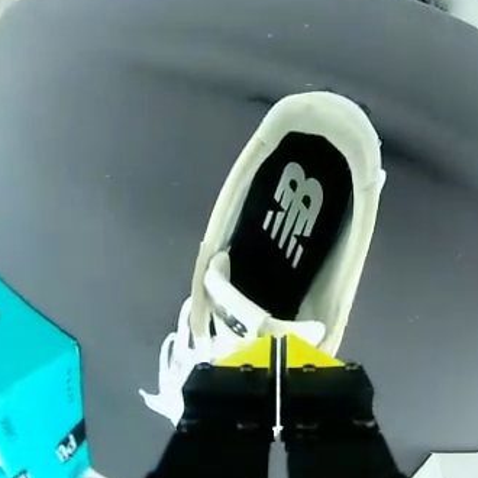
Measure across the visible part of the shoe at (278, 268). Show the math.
Actual size ≈ 7.2 cm
Endpoints: (203, 238), (352, 298)
Size in pixels = √((352 - 203)² + (298 - 238)²) = 161 px
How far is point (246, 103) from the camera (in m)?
0.22
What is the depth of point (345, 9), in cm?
19.7
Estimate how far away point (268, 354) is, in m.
0.09
